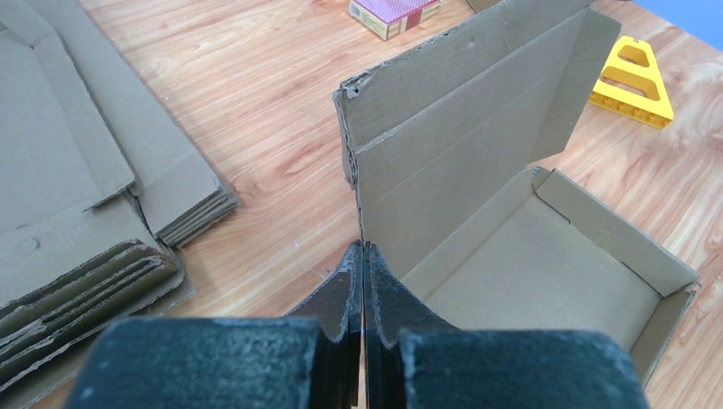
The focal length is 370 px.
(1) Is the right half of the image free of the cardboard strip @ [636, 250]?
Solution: No
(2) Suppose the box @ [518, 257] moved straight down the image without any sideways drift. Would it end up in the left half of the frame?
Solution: No
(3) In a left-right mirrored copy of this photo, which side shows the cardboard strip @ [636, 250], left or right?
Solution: Left
